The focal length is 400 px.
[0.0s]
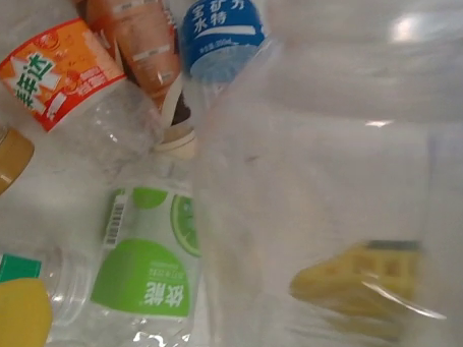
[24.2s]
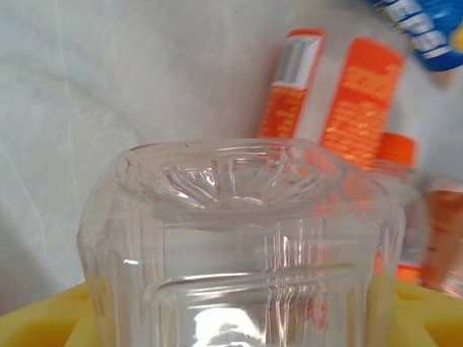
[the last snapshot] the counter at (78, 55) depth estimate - 18.2 cm
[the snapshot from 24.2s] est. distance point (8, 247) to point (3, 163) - 3.9 cm
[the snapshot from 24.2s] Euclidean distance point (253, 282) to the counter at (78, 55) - 15.6 cm
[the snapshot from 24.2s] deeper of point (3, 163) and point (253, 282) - Point (3, 163)
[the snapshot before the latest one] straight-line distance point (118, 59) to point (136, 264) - 12.7 cm
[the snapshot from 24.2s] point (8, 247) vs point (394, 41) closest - Point (8, 247)
